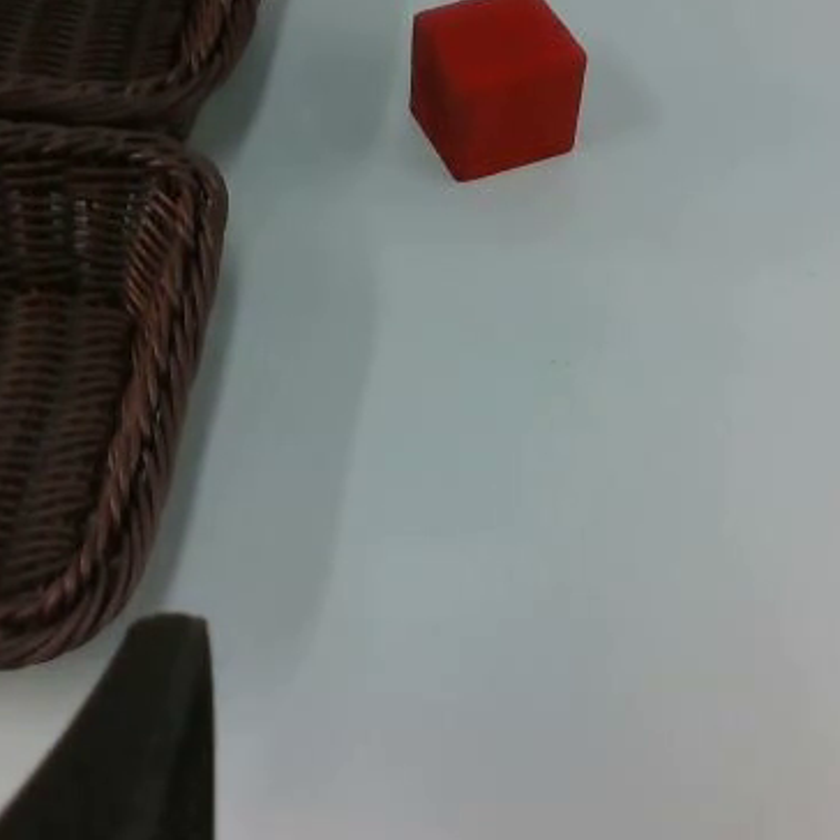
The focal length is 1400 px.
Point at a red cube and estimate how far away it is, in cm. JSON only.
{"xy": [497, 61], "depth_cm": 51.4}
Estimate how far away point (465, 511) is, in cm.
44.5
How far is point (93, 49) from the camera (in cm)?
57.8
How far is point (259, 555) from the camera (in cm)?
43.9
